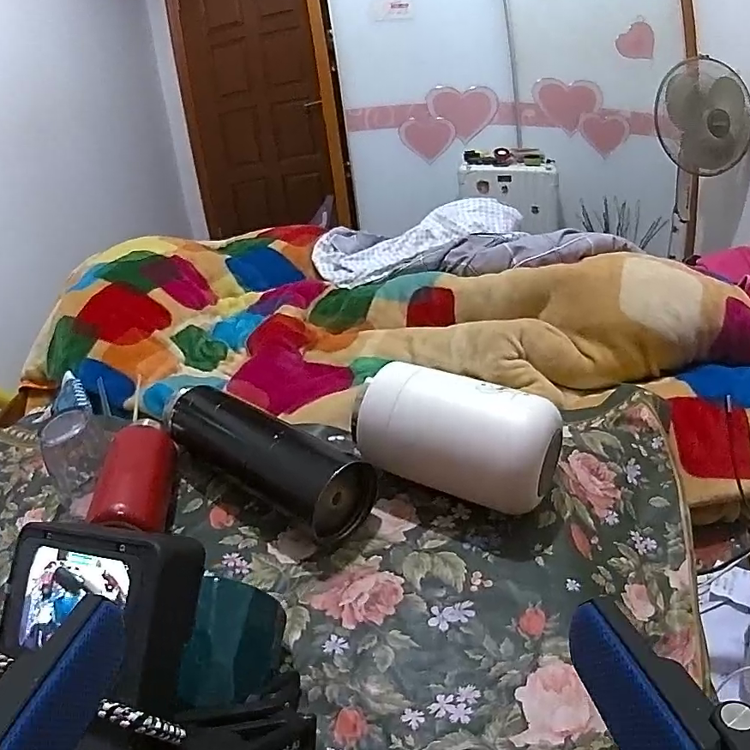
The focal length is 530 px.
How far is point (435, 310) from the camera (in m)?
0.78
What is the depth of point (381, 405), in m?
0.36
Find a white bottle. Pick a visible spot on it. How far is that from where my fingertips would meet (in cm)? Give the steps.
Where the fingertips would meet: pixel (345, 601), depth ≈ 12.9 cm
White bottle: pixel (470, 439), depth ≈ 32.3 cm
Forward = object depth - fingertip depth = 32.3 - 12.9 = 19.4 cm
Right of the fingertips ≈ 7.9 cm
Down from the fingertips ≈ -4.6 cm
Straight-line distance = √(forward² + right² + down²) = √(19.4² + 7.9² + (-4.6)²) = 21.4 cm
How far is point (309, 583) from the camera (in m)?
0.34
